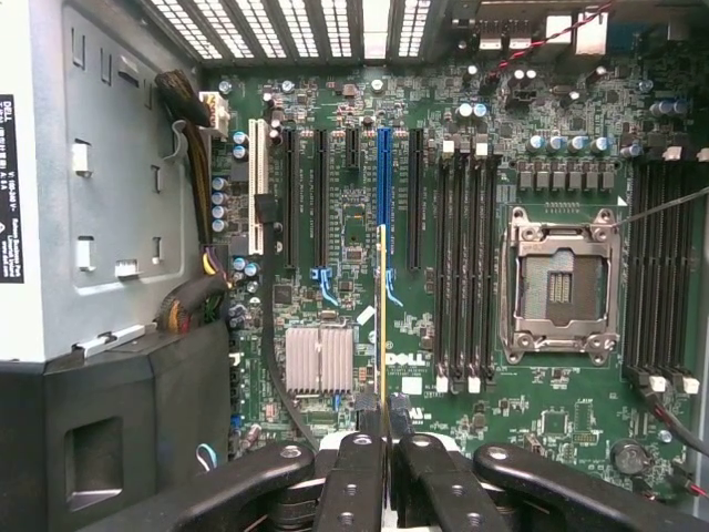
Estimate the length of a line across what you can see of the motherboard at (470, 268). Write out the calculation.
Actual span ≈ 30.9 cm
Edges: (230, 263), (698, 273)
Apparent span = √((698 − 230)² + (273 − 263)²) = 468 px
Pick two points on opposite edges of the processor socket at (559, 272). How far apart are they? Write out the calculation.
Actual span ≈ 8.4 cm
Edges: (558, 352), (560, 224)
Apparent span = √((560 − 558)² + (352 − 224)²) = 128 px
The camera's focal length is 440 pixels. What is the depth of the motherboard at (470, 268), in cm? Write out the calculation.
Depth = focal length × actual span / apparent span = 440 × 30.9 / 468 = 29.1 cm
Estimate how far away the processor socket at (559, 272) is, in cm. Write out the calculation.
Depth = focal length × actual span / apparent span = 440 × 8.4 / 128 = 28.9 cm
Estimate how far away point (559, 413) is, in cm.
29.4
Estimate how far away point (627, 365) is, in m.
0.284
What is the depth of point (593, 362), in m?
0.289
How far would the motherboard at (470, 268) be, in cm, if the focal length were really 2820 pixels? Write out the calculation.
Depth = focal length × actual span / apparent span = 2820 × 30.9 / 468 = 186.2 cm
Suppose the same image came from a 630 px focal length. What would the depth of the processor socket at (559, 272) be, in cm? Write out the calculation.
Depth = focal length × actual span / apparent span = 630 × 8.4 / 128 = 41.3 cm
